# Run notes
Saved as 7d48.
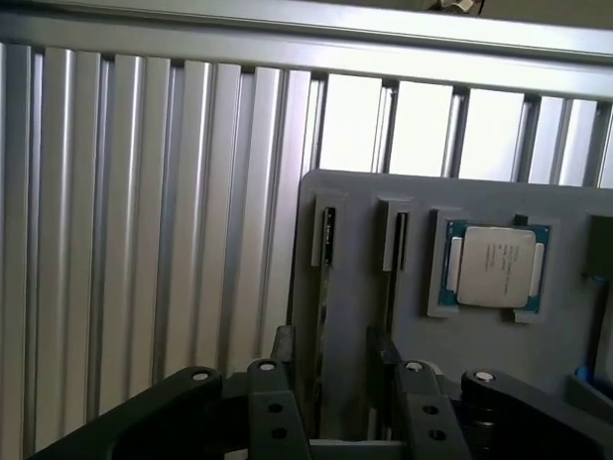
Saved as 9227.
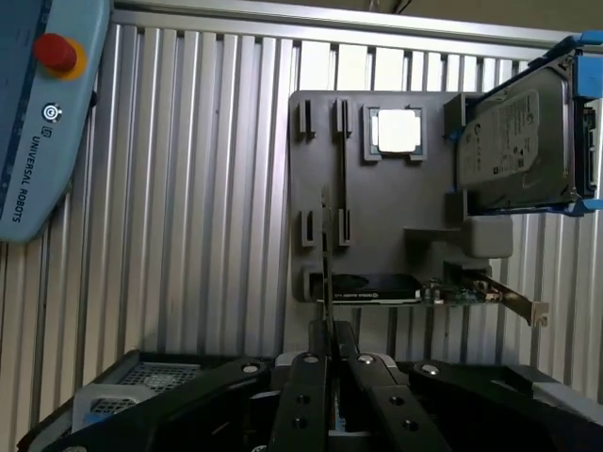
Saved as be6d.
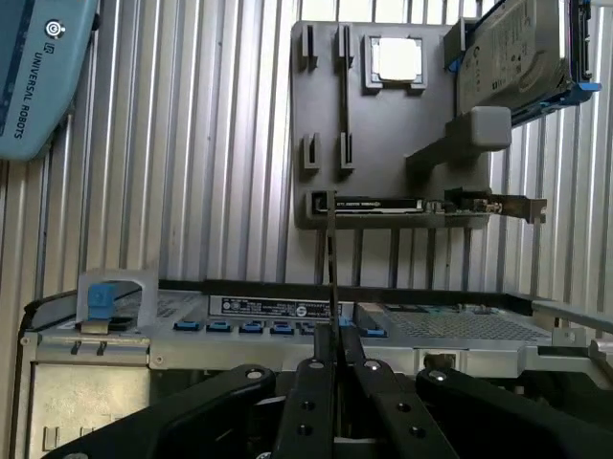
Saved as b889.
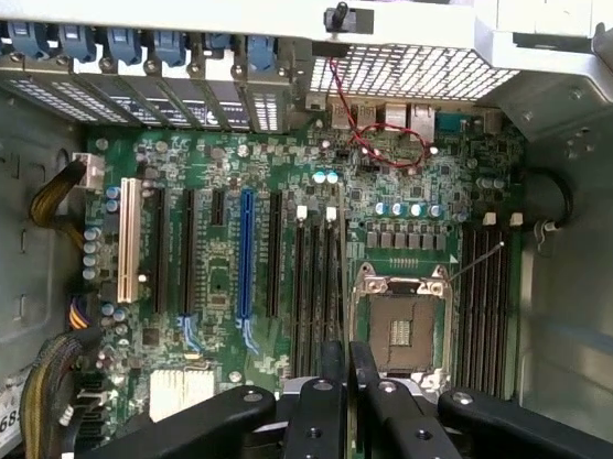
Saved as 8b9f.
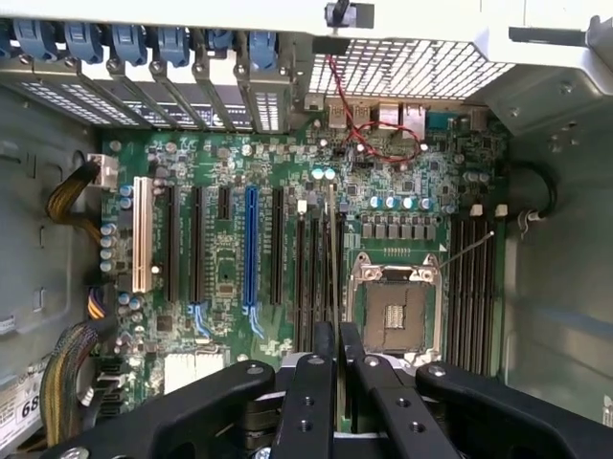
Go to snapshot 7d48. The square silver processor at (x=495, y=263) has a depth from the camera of 204 mm.
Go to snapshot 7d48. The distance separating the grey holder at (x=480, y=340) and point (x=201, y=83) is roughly 217 mm.
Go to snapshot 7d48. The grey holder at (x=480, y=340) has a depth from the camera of 223 mm.
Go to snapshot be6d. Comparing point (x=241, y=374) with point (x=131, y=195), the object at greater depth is point (x=131, y=195).
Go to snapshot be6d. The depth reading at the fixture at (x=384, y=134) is 392 mm.
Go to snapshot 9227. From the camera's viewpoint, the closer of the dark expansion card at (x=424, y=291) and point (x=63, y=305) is the dark expansion card at (x=424, y=291).
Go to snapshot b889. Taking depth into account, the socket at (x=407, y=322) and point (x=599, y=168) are 159 mm apart.
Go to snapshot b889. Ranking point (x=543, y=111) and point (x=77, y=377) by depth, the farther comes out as point (x=77, y=377).
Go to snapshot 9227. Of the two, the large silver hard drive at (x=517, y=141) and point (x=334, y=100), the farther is point (x=334, y=100).
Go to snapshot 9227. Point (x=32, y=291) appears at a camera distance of 366 mm.
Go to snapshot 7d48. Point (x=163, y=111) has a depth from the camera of 223 mm.
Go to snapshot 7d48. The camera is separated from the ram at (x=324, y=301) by 212 mm.
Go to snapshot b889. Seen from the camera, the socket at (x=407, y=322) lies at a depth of 323 mm.
